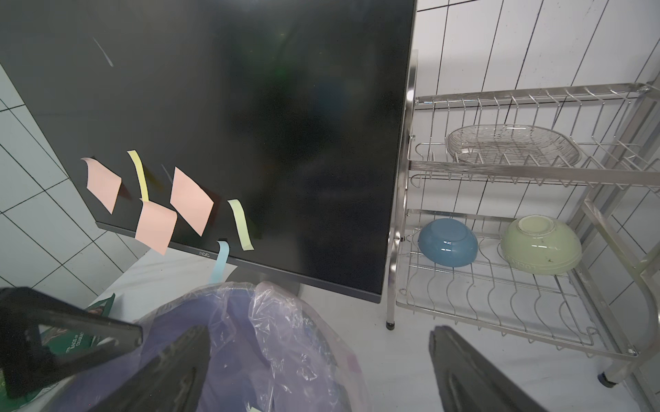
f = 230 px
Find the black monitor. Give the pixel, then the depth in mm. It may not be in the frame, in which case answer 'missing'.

250,107, 241 millimeters

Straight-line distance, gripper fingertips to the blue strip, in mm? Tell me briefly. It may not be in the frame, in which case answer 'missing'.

My estimate: 315 millimeters.

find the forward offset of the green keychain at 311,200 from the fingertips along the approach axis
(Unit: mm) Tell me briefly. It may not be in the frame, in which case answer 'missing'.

missing

